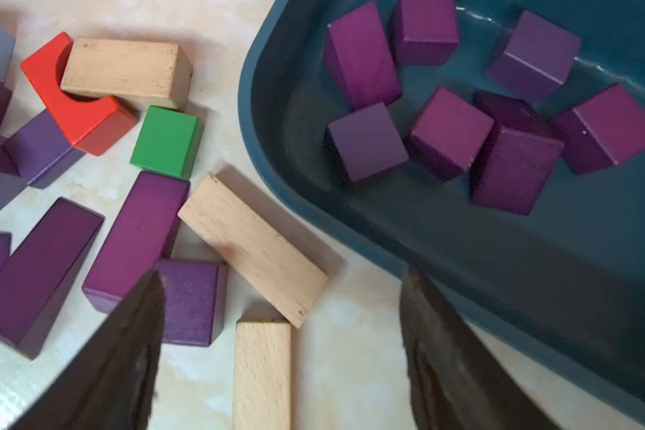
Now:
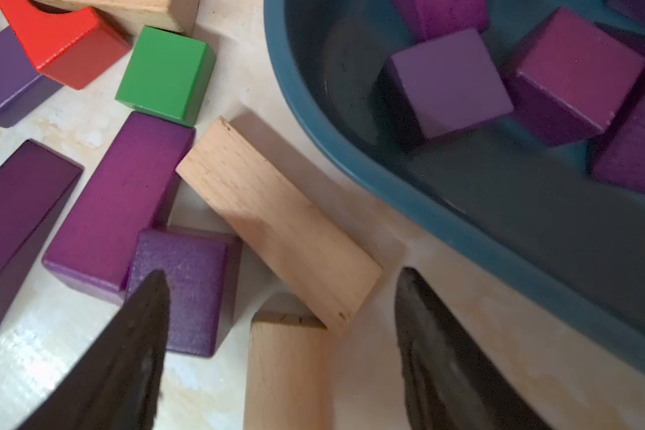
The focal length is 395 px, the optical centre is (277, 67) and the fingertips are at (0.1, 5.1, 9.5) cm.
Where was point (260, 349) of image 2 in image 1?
[243, 342]
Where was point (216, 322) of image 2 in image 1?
[211, 322]
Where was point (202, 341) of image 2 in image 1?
[202, 335]
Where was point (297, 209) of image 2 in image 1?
[267, 238]
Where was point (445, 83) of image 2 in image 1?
[364, 142]
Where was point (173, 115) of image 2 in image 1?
[173, 173]
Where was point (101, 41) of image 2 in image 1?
[117, 119]
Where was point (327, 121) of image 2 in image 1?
[278, 178]
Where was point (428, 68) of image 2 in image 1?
[353, 132]
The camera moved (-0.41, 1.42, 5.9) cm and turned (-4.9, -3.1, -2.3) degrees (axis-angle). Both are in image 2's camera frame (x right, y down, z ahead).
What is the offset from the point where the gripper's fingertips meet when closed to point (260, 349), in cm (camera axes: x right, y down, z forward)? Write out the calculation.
In image 1: (243, 342)
Lens distortion: small, but non-square pixels can throw off triangulation
Depth ≈ 12.4 cm
Right of the camera ≈ -0.5 cm
Down from the camera ≈ 8.3 cm
From the fingertips = (right, down, depth) - fingertips = (-0.5, 8.3, 12.4) - (0.1, 5.1, 9.5) = (-0.6, 3.2, 2.9) cm
Would closing now pinch that exact spot? no
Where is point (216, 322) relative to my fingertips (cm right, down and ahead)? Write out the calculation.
In image 1: (211, 322)
Lens distortion: small, but non-square pixels can throw off triangulation
Depth ≈ 11.5 cm
Right of the camera ≈ -1.8 cm
Down from the camera ≈ 6.9 cm
From the fingertips = (right, down, depth) - fingertips = (-1.8, 6.9, 11.5) - (0.1, 5.1, 9.5) = (-1.9, 1.8, 2.0) cm
Would closing now pinch that exact spot? no
